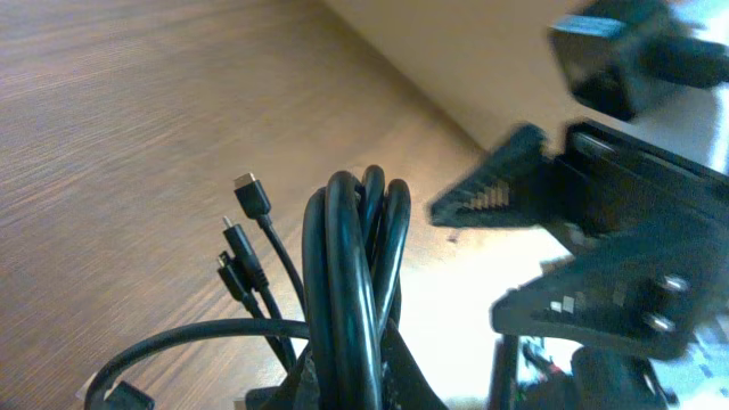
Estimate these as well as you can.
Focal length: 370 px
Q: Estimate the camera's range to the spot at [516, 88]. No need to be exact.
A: 78 cm.
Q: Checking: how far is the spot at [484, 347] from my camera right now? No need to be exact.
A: 50 cm.
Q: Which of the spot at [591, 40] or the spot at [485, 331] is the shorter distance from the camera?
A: The spot at [591, 40].
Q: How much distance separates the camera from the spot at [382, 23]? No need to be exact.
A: 82 cm.
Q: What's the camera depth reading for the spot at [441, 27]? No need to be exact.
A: 78 cm.
